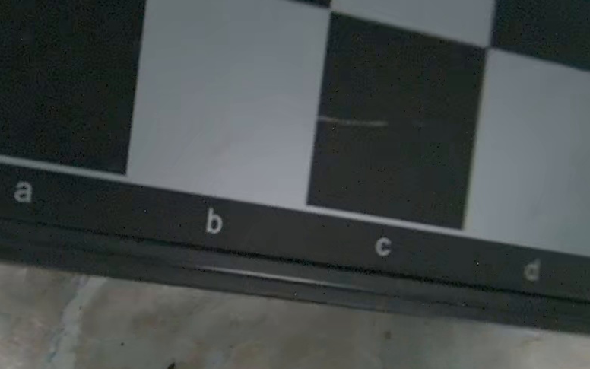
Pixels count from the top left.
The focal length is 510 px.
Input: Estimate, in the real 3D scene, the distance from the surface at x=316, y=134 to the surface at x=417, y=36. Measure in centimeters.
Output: 2.9
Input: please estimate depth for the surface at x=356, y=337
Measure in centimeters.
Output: 15.6
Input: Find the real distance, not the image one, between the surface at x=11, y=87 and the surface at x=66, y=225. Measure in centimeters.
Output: 2.6
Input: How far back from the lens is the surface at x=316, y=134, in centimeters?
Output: 11.2
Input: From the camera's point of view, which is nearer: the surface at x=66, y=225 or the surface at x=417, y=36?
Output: surface at x=66, y=225
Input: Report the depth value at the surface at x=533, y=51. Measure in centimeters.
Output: 13.1
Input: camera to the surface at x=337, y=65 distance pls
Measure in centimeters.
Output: 11.4
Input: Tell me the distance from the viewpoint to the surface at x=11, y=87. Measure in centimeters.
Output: 8.8
